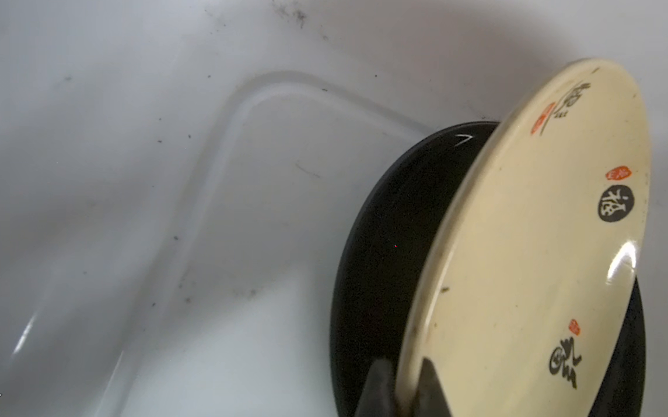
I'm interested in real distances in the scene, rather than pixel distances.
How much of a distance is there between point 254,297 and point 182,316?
23 mm

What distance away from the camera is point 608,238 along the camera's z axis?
0.524 ft

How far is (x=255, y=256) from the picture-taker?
0.154 meters

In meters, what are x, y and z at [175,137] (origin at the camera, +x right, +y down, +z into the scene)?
(-0.055, -0.025, 0.149)

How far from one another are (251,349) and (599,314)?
0.480 feet

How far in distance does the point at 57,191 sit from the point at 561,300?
18.0cm

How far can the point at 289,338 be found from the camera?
15.3cm

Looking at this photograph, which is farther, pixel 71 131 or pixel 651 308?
pixel 651 308

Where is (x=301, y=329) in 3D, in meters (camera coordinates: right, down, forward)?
(-0.010, 0.040, 0.155)

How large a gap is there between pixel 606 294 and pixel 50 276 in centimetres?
20.6

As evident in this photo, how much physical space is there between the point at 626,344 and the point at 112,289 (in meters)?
0.202

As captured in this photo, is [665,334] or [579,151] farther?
[665,334]

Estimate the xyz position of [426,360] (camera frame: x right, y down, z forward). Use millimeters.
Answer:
(22, 32, 92)

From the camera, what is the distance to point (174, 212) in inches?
5.82

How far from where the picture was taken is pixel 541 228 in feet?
0.435

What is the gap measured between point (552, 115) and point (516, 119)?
1.20 inches

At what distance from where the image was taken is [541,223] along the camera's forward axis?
132 millimetres

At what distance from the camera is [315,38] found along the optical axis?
6.70 inches

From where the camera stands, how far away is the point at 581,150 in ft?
0.411

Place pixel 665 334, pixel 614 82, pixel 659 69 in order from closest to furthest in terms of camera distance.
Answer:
pixel 614 82
pixel 659 69
pixel 665 334

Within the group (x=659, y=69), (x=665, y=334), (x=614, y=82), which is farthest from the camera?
(x=665, y=334)

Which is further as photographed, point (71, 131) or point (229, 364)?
point (229, 364)

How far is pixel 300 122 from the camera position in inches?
6.47
